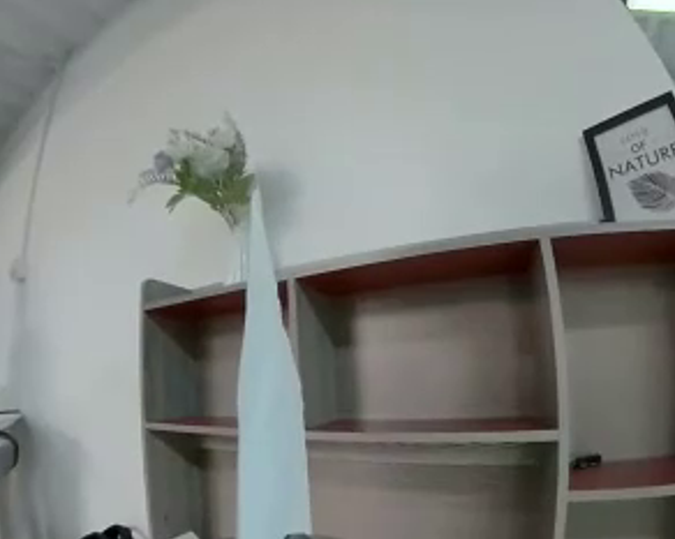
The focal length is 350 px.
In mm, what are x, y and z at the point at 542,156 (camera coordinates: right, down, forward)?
(334, -195, 560)

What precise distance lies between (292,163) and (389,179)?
0.696 feet

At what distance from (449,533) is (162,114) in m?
1.25

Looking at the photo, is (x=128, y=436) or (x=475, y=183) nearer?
(x=475, y=183)

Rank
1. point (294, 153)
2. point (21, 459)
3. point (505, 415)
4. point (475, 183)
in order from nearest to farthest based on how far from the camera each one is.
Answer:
point (505, 415) < point (475, 183) < point (294, 153) < point (21, 459)

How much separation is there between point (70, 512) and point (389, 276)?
3.940ft

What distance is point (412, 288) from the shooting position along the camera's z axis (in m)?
0.56

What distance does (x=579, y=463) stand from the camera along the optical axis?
1.268 feet

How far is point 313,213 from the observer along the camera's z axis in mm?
677

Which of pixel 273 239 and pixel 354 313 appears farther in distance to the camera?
pixel 273 239

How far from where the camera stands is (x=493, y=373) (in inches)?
19.19

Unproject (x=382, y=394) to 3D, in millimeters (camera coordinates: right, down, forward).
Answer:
(75, 194, 531)

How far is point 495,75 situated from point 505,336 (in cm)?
47.7

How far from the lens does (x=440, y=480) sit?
458mm

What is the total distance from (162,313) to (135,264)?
33.1 cm

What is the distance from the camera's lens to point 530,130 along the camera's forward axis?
0.58 m

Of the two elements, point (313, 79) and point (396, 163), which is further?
point (313, 79)

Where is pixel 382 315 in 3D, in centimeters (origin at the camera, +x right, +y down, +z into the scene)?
(7.4, 7.3, 56.9)

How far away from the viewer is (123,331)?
806 millimetres

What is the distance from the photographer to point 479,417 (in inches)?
18.69

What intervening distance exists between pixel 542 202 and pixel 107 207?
1.12m

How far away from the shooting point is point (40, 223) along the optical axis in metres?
1.19

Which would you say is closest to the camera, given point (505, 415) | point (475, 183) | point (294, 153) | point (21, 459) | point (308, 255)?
point (505, 415)
